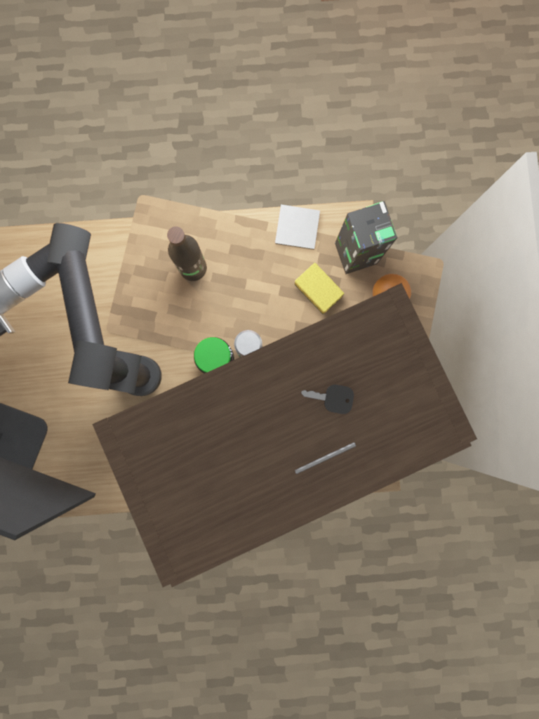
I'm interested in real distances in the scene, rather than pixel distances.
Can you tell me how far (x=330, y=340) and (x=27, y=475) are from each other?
2.396ft

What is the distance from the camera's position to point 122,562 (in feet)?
6.34

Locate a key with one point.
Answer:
[335, 398]

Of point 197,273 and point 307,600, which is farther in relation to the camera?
point 307,600

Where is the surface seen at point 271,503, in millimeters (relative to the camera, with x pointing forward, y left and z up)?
(512, -2, -132)

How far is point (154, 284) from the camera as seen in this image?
3.904 feet

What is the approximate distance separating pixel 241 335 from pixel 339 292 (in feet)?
0.81

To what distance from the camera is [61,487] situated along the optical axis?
101.2cm

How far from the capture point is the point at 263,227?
120.2 centimetres

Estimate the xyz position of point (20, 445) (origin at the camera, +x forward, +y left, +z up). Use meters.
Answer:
(1.153, 0.518, -0.179)

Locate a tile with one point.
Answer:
[297,227]

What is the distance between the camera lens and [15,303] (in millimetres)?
969

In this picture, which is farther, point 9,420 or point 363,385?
point 9,420

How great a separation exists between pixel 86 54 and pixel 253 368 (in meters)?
2.05

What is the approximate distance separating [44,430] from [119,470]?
72.4cm

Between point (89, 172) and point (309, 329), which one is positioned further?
point (89, 172)

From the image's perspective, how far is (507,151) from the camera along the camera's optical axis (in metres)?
2.06

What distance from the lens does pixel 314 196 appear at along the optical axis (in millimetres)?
2043

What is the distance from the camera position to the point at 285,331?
118.4 cm
